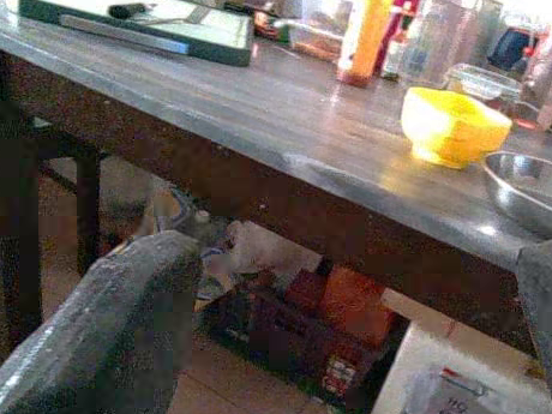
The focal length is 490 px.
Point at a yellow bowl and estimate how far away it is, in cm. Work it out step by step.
Location: (453, 130)
Endpoints: (401, 116), (503, 142)
Size in pixels = sqrt((503 - 401)^2 + (142 - 116)^2) = 105 px
Physical size ≈ 10.0 cm
Depth = focal length * physical size / size in pixels = 490 * 10.0 / 105 = 46.7 cm
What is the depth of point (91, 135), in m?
0.539
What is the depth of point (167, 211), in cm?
98.4
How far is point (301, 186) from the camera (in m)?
0.444
